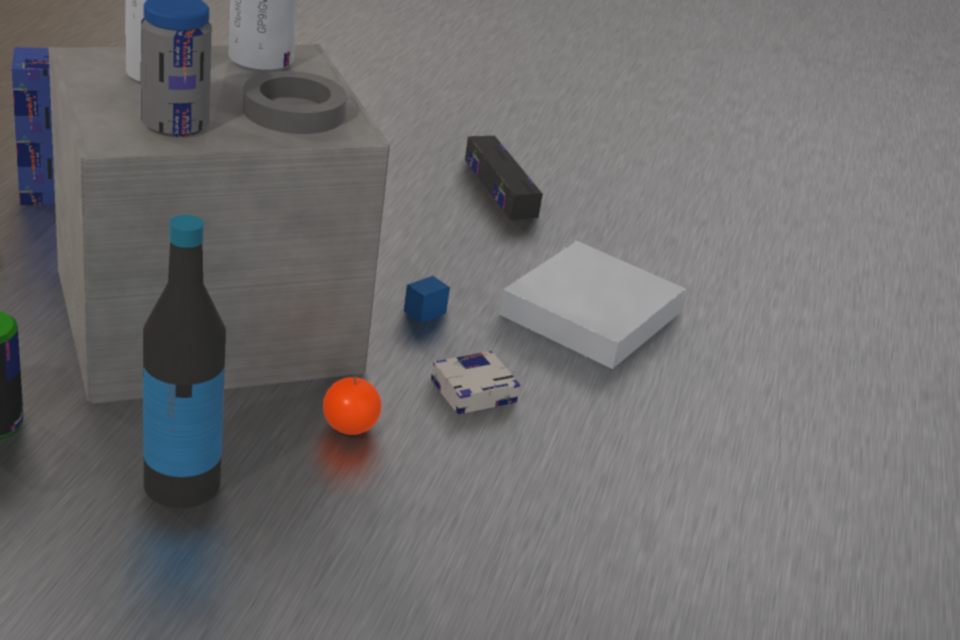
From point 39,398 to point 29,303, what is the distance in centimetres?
19.1

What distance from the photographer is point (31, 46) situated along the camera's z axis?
219.2 centimetres

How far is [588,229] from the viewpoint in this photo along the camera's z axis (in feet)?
6.263

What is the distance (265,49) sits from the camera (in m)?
1.473

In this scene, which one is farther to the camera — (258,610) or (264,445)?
(264,445)

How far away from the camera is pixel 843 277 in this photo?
1.890m

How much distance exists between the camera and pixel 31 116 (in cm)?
168.5

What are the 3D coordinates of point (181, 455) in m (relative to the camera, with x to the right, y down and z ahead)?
(-0.287, 0.130, 1.259)

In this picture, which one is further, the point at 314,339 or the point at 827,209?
the point at 827,209

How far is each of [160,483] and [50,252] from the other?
1.661 ft

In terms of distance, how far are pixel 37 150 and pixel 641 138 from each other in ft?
3.249

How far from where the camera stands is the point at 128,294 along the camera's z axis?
4.452ft

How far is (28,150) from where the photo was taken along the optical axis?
1.709 meters

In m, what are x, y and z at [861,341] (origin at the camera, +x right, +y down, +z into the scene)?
(0.508, 0.029, 1.745)

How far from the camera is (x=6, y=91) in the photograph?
80.08 inches

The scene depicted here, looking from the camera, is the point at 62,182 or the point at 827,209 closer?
the point at 62,182

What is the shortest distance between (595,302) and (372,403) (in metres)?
0.382

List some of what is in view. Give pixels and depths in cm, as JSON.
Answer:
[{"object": "block", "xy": [426, 299], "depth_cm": 162.0}]
